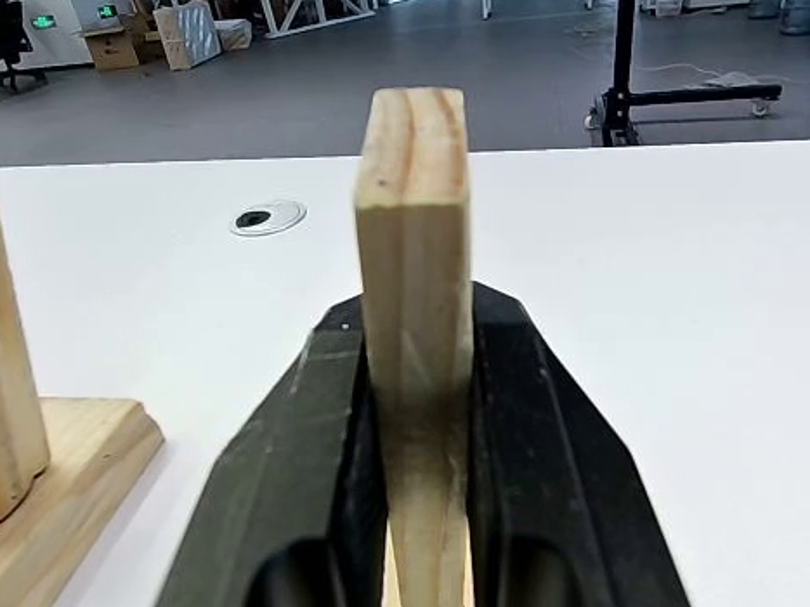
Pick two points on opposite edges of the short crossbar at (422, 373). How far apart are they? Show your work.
Real size: about 1.3 cm
Opposite edges: (369, 374), (470, 373)
Apparent size = sqrt((470 - 369)^2 + (374 - 373)^2) = 101 px
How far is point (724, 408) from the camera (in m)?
0.21
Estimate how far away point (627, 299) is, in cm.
26.8
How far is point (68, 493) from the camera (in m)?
0.18
